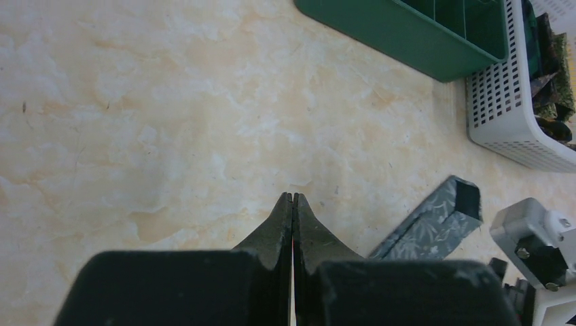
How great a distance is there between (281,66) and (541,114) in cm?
46.9

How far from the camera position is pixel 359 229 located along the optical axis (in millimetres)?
334

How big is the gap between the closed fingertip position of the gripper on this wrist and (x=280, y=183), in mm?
156

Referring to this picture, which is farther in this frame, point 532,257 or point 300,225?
point 532,257

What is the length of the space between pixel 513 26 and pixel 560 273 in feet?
1.277

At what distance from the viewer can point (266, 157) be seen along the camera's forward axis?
0.305 metres

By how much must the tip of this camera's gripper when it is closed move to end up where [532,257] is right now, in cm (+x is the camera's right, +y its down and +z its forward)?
(13.2, 3.2, 1.0)

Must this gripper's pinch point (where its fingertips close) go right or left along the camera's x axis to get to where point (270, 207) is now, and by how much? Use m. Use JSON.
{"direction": "left", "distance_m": 0.023}

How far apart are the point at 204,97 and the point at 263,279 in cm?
27.4

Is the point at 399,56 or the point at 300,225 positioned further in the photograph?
the point at 399,56

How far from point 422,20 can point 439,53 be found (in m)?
0.074

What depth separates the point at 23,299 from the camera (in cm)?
20.3

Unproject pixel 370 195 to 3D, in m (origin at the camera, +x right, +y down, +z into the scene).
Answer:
(0.093, 0.039, 0.351)

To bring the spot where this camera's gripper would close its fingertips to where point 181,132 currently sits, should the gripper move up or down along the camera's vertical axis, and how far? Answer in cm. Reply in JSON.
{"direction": "up", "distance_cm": 4.8}

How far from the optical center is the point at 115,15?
27.1cm

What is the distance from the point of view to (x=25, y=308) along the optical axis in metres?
0.202

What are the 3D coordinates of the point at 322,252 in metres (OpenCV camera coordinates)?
(0.008, 0.025, 0.081)

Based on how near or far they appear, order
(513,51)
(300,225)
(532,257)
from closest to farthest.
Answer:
(300,225) → (532,257) → (513,51)

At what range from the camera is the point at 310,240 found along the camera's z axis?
0.091m

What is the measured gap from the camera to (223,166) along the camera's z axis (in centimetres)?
28.3

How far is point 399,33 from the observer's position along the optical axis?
0.369 meters

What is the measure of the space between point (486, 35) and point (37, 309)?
0.595 meters

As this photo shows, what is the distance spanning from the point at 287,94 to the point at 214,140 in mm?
102

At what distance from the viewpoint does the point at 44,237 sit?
0.214 meters

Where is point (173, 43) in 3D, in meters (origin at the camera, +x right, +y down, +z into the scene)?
(-0.119, -0.119, 0.290)

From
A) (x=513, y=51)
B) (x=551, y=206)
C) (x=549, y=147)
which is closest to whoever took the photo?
(x=549, y=147)

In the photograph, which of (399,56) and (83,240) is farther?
(399,56)
